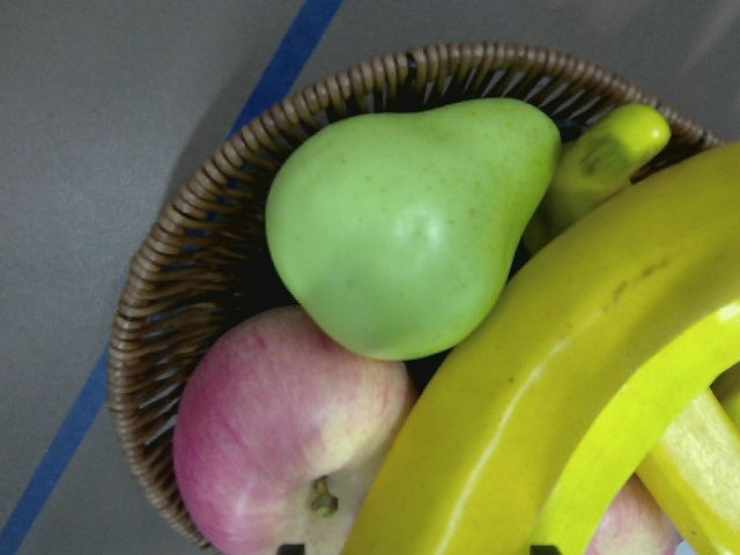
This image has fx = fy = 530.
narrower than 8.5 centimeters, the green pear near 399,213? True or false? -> true
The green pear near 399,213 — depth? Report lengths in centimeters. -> 12.8
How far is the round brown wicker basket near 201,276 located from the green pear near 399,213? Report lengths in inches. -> 3.2
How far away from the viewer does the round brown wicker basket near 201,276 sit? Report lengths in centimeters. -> 17.7
